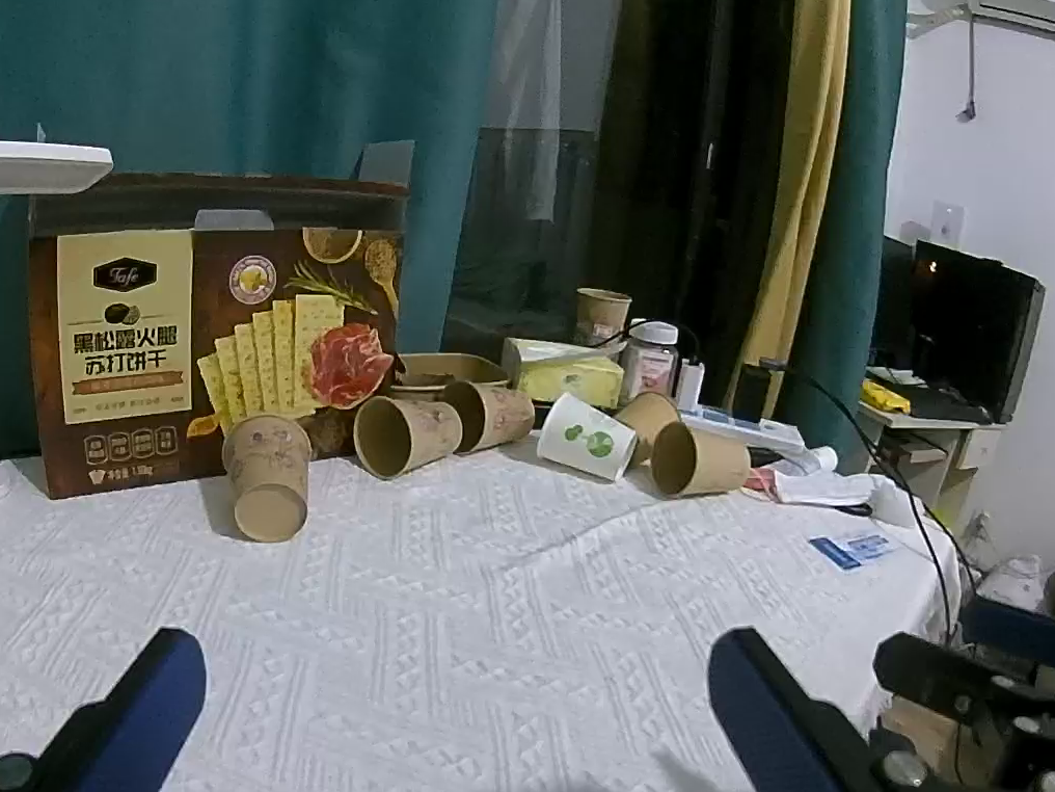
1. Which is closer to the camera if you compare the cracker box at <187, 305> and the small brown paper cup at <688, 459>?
the cracker box
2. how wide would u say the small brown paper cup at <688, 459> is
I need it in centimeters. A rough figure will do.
roughly 6 cm
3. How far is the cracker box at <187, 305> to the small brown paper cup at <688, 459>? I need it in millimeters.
About 465 mm.
